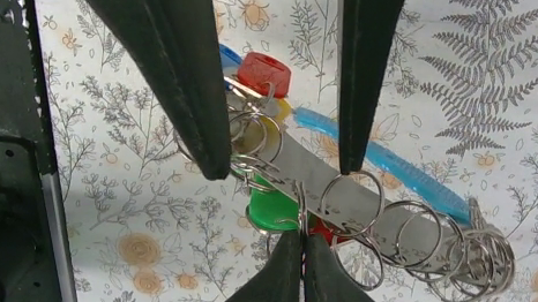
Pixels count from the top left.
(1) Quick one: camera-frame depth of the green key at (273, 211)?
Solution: Depth: 15.4cm.
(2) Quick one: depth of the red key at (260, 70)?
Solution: Depth: 17.7cm.
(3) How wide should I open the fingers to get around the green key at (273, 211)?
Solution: 1.7cm wide.
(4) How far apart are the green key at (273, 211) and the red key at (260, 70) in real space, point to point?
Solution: roughly 5.8cm
